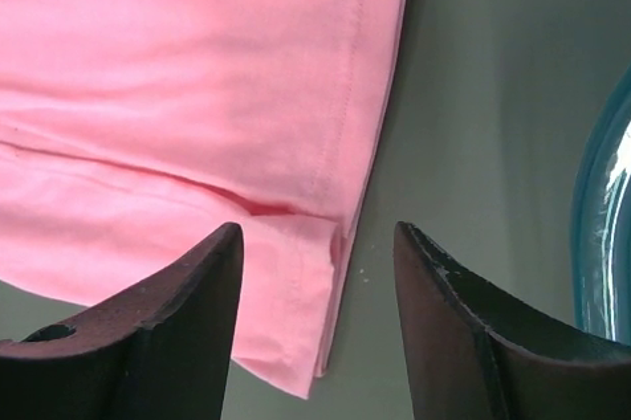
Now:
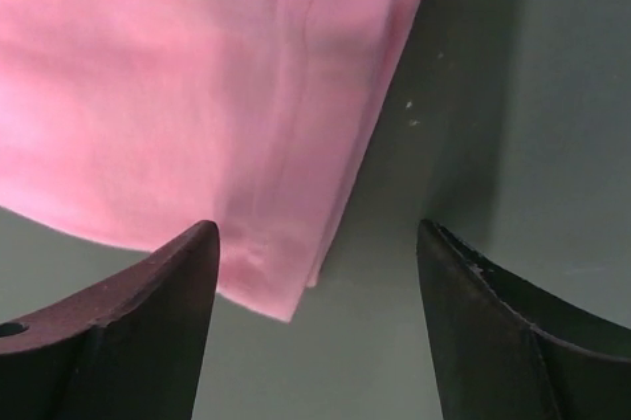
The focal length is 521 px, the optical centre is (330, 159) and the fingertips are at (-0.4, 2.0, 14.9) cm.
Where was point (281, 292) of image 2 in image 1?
[299, 378]
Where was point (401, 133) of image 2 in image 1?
[361, 286]
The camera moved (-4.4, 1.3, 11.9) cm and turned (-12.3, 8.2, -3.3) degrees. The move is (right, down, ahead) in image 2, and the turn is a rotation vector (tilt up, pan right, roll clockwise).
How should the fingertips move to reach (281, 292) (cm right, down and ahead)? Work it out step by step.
Match in image 1: (299, 378)
Lens distortion: small
With the camera's turn undone = (299, 378) rotated by (12.3, -8.2, 3.3) degrees = (218, 254)
Parallax in x = 218 − 281 = -63 px
Pixels from centre = 218 − 330 = -112 px
Depth = (focal length × move right − pixels from centre × move ahead) / parallax = (521 × (-4.4) − (-112) × 11.9) / (-63) = (-2292.4 − (-1332.8)) / (-63) = -959.6 / (-63) = 15.2 cm
Right of the camera = (x − centre x) × depth / focal length = (281 − 330) × 15.2 / 521 = -1.4 cm
Down from the camera = (y − centre y) × depth / focal length = (292 − 159) × 15.2 / 521 = 3.9 cm
Offset = (right, down, depth) − fingertips = (-1.4, 3.9, 15.2) − (-0.4, 2.0, 14.9) = (-1.0, 1.9, 0.3) cm
Would closing now pinch that exact spot? maybe
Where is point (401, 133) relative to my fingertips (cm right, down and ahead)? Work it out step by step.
Match in image 1: (361, 286)
Lens distortion: small
With the camera's turn undone = (361, 286) rotated by (12.3, -8.2, 3.3) degrees = (282, 171)
Parallax in x = 282 − 401 = -119 px
Pixels from centre = 282 − 330 = -48 px
Depth = (focal length × move right − pixels from centre × move ahead) / parallax = (521 × (-4.4) − (-48) × 11.9) / (-119) = (-2292.4 − (-571.2)) / (-119) = -1721.2 / (-119) = 14.5 cm
Right of the camera = (x − centre x) × depth / focal length = (401 − 330) × 14.5 / 521 = 2.0 cm
Down from the camera = (y − centre y) × depth / focal length = (133 − 159) × 14.5 / 521 = -0.7 cm
Offset = (right, down, depth) − fingertips = (2.0, -0.7, 14.5) − (-0.4, 2.0, 14.9) = (2.4, -2.7, -0.4) cm
Would closing now pinch that exact spot? no
